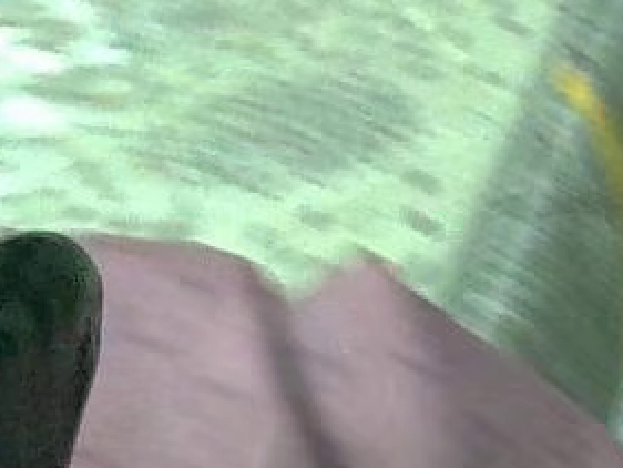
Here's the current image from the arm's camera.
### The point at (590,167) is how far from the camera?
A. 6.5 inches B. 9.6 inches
B

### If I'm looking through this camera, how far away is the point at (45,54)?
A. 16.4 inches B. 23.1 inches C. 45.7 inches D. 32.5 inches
A

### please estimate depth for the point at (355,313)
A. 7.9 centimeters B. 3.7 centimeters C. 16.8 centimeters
C

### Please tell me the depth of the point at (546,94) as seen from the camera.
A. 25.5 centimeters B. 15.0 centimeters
A

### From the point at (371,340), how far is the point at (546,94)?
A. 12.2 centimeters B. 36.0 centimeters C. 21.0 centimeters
A

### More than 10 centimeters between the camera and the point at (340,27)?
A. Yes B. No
A

